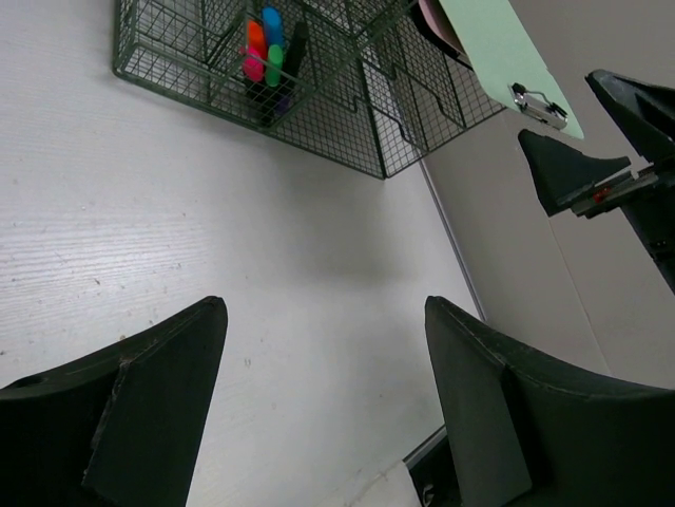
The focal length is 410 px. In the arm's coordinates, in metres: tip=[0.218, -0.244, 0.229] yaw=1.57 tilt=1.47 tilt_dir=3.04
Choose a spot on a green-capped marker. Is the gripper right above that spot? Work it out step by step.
Green-capped marker: at (275, 53)
Going straight down, the gripper lands at: (123, 401)
Offset right in the picture ~ 0.028 m
Offset up in the picture ~ 0.310 m
Picture right, in the arm's axes = (cos(yaw), sin(yaw)) = (cos(1.57), sin(1.57)) = (0.001, 1.000)
Picture up, in the arm's axes = (-sin(yaw), cos(yaw)) = (-1.000, 0.001)
Move = offset right * picture right + offset up * picture up = 0.028 * (0.001, 1.000) + 0.310 * (-1.000, 0.001) = (-0.310, 0.028) m
Goal = tip + move = (0.218, -0.244) + (-0.310, 0.028) = (-0.092, -0.216) m
Distance to move = sqrt((-0.310)**2 + 0.028**2) = 0.311 m
Lined up (within 0.02 m)? 0.311 >= 0.02, so no
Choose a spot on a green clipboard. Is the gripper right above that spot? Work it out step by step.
Green clipboard: at (502, 53)
Going straight down, the gripper lands at: (123, 401)
Offset right in the picture ~ 0.195 m
Offset up in the picture ~ 0.317 m
Picture right, in the arm's axes = (cos(yaw), sin(yaw)) = (cos(1.57), sin(1.57)) = (0.001, 1.000)
Picture up, in the arm's axes = (-sin(yaw), cos(yaw)) = (-1.000, 0.001)
Move = offset right * picture right + offset up * picture up = 0.195 * (0.001, 1.000) + 0.317 * (-1.000, 0.001) = (-0.317, 0.195) m
Goal = tip + move = (0.218, -0.244) + (-0.317, 0.195) = (-0.099, -0.049) m
Distance to move = sqrt((-0.317)**2 + 0.195**2) = 0.372 m
Lined up (within 0.02 m)? 0.372 >= 0.02, so no
